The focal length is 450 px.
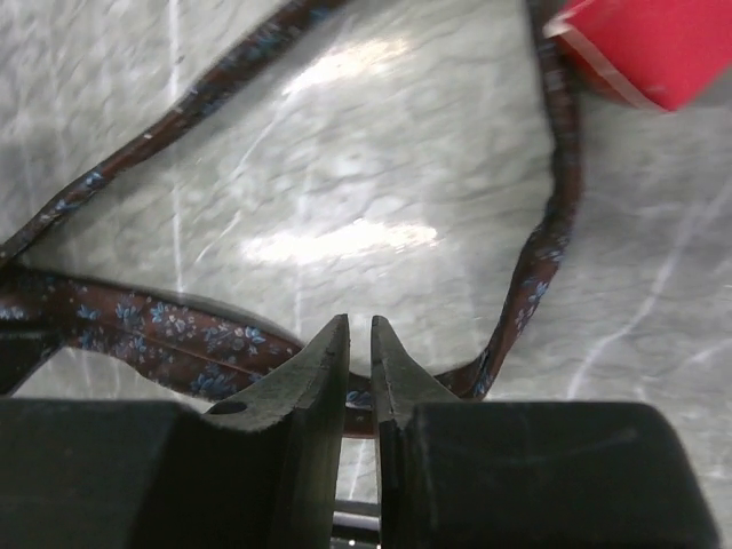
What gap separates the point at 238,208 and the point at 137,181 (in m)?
0.062

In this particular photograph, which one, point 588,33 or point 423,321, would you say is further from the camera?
point 423,321

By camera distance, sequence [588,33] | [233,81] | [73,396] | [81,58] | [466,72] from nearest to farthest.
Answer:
[588,33]
[466,72]
[233,81]
[81,58]
[73,396]

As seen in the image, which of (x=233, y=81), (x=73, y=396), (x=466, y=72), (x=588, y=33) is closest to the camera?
(x=588, y=33)

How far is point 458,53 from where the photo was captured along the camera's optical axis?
169 millimetres

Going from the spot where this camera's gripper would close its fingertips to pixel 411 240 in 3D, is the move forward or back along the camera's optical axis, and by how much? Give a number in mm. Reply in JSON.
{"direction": "forward", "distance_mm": 55}

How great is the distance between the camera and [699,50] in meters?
0.107

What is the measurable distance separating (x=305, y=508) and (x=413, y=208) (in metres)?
0.143

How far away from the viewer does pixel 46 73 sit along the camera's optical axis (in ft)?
0.758

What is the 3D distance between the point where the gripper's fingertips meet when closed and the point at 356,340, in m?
0.088

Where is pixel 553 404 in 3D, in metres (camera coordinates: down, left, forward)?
(0.010, -0.014, 0.034)

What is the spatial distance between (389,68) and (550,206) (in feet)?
0.279

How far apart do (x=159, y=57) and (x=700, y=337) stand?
267 mm

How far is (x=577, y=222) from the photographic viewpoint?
7.05 inches

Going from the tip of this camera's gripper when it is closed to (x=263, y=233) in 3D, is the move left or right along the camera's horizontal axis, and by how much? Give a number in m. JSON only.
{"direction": "left", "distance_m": 0.051}

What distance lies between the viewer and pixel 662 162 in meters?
0.162

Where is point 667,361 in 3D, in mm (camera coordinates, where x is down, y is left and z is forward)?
(38, -125, 189)

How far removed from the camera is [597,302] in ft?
0.619

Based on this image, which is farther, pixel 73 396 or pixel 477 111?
pixel 73 396

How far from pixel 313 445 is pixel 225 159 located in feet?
0.568

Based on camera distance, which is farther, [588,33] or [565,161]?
[565,161]

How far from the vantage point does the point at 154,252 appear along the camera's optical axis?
256 millimetres

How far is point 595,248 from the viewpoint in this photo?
7.11 inches

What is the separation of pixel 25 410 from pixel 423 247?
0.583 feet

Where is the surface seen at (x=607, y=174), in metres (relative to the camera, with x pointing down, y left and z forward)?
(-0.037, -0.088, 0.169)

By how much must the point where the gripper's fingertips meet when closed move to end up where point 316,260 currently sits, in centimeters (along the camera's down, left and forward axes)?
(-2.4, 2.4, 7.5)

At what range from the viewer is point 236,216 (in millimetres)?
229
